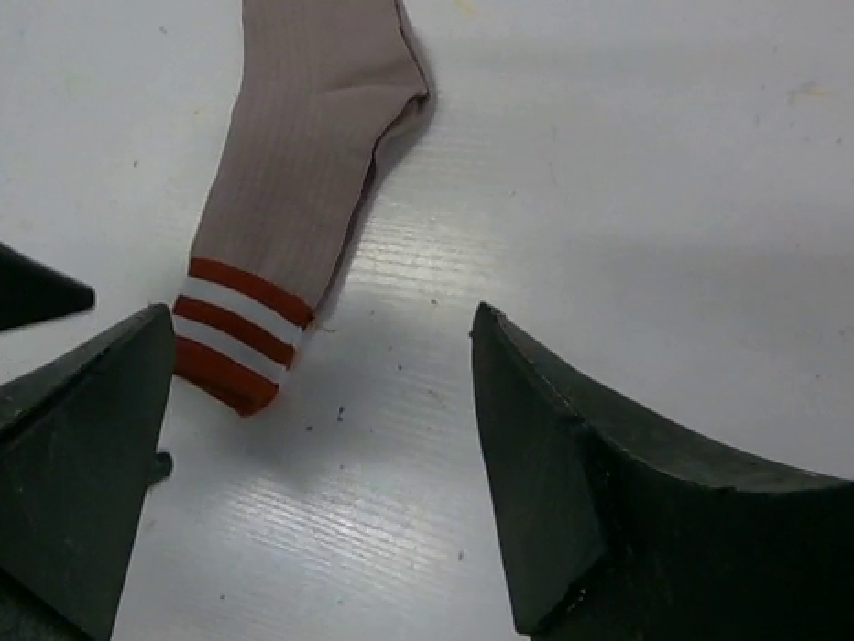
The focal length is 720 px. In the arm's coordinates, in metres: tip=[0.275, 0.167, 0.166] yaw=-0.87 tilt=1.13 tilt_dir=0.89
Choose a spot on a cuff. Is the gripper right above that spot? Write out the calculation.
Cuff: pixel (242, 325)
Spot straight below the gripper: (485, 361)
Gap right in the picture ≈ -0.107 m
Gap up in the picture ≈ 0.018 m
Picture right, in the arm's axes = (cos(yaw), sin(yaw)) = (cos(-0.87), sin(-0.87)) = (0.645, -0.764)
Picture up, in the arm's axes = (-sin(yaw), cos(yaw)) = (0.764, 0.645)
Move = gap right × picture right + gap up × picture up = -0.107 × (0.645, -0.764) + 0.018 × (0.764, 0.645) = (-0.055, 0.093) m
New position = tip + move = (0.275, 0.167) + (-0.055, 0.093) = (0.220, 0.260) m
Length of the move = √((-0.055)² + 0.093²) = 0.108 m
Lined up (within 0.02 m)? 0.108 ≥ 0.02, so no
